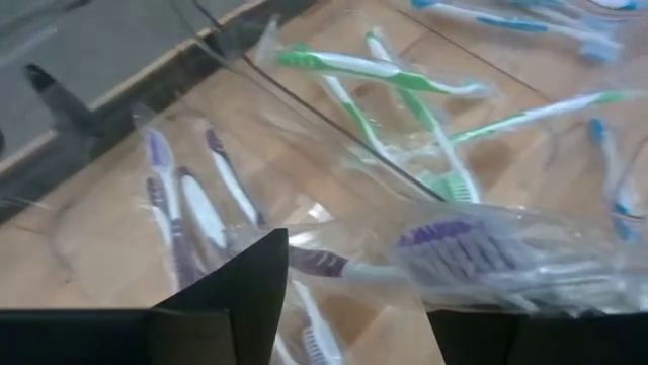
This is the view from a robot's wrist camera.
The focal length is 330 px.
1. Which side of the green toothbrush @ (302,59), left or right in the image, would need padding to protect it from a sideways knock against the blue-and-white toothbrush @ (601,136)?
right
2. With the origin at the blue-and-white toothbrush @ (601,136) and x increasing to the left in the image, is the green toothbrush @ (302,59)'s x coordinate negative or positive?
positive
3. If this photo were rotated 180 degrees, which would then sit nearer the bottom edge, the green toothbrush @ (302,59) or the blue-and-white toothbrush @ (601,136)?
the green toothbrush
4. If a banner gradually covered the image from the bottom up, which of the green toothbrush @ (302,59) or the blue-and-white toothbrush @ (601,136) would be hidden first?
the blue-and-white toothbrush
